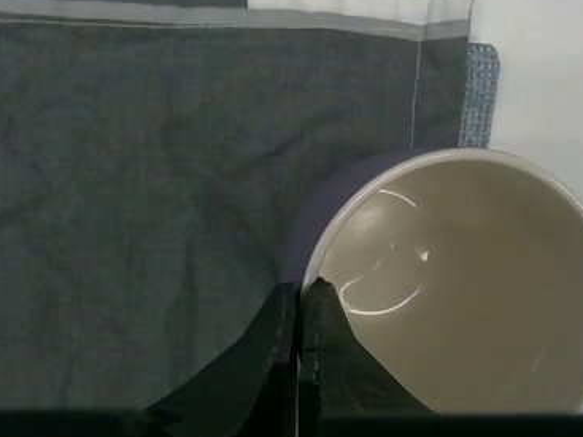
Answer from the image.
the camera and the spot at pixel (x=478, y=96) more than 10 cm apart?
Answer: Yes.
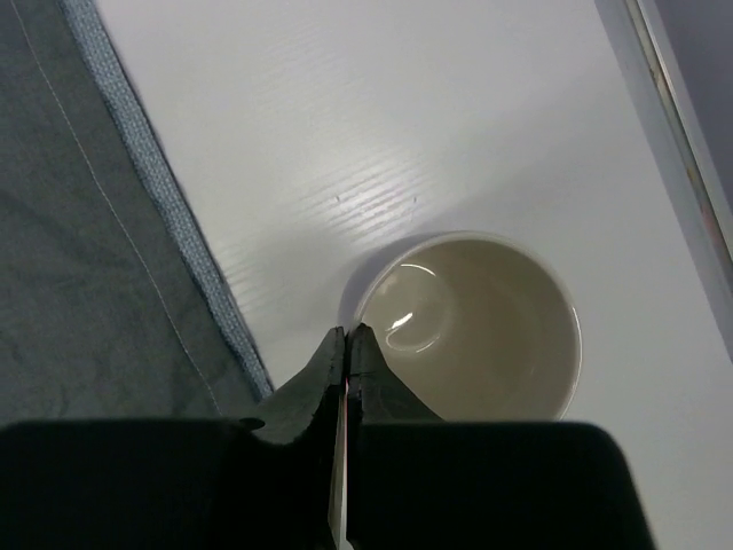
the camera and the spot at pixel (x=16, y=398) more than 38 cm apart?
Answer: No.
